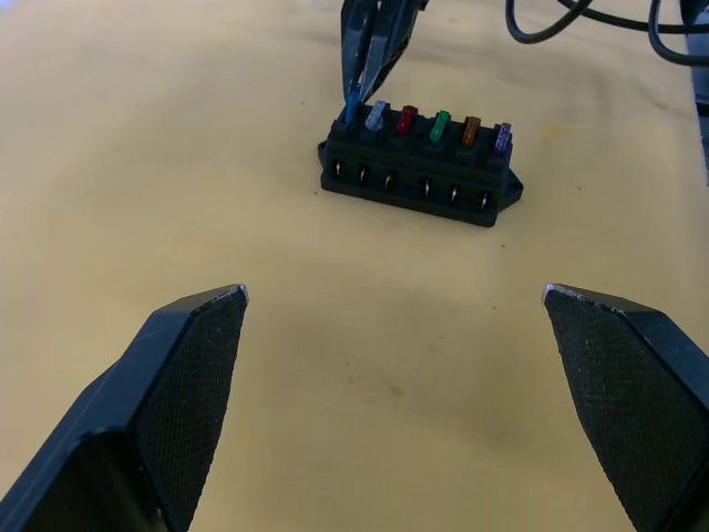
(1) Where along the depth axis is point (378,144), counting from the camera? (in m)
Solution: 0.218 m
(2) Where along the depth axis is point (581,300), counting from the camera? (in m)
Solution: 0.089 m
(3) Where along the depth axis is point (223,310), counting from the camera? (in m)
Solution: 0.089 m
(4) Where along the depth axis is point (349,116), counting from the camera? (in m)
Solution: 0.222 m
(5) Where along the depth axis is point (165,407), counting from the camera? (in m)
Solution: 0.063 m
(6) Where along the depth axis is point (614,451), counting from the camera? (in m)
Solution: 0.076 m
